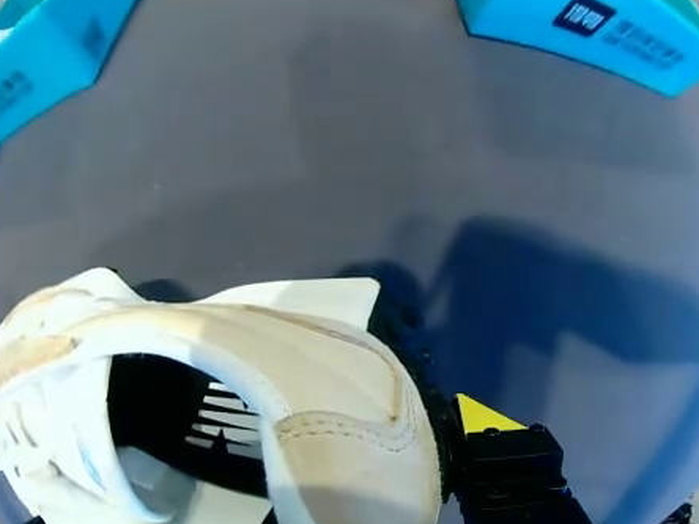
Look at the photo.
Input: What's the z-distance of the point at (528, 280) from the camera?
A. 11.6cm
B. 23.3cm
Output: B. 23.3cm
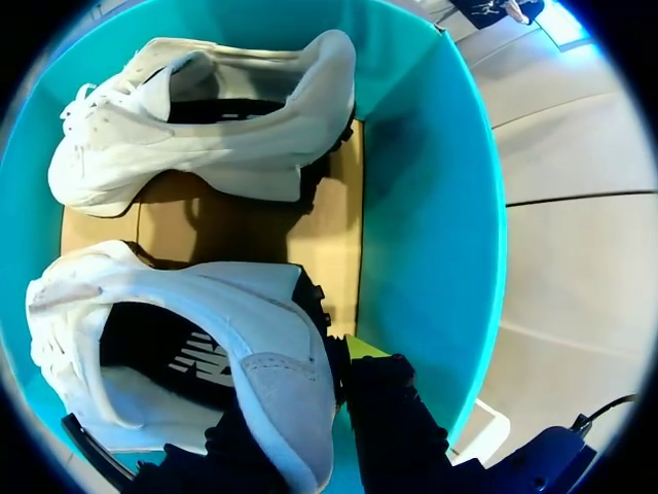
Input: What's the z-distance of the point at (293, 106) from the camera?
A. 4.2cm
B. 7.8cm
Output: B. 7.8cm
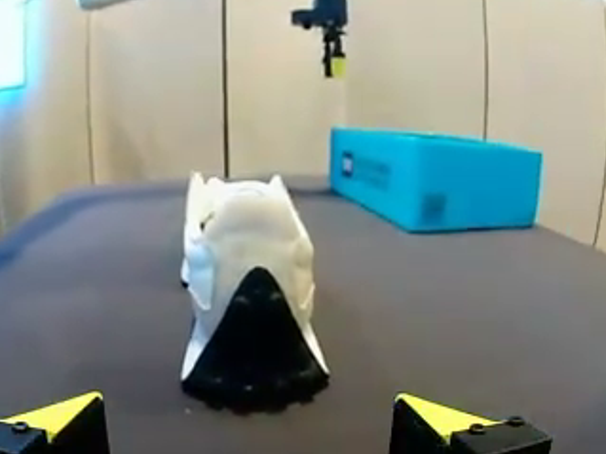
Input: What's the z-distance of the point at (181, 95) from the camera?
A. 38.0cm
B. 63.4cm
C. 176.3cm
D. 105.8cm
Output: C. 176.3cm
